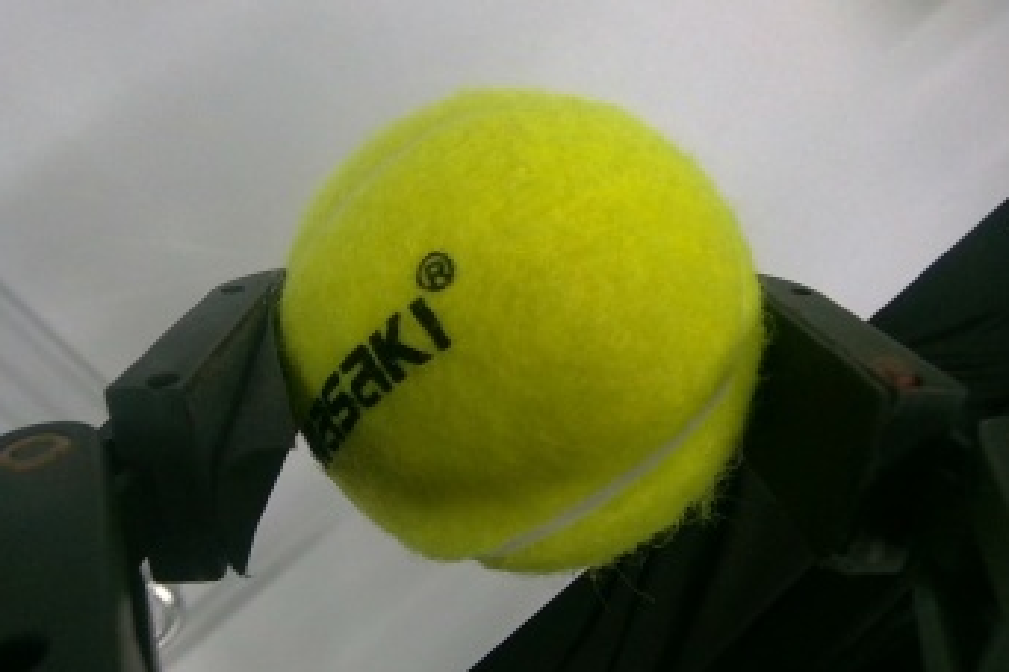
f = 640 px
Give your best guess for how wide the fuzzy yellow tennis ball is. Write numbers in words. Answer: seventy millimetres
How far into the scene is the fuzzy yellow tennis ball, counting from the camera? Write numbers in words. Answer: seventy-seven millimetres
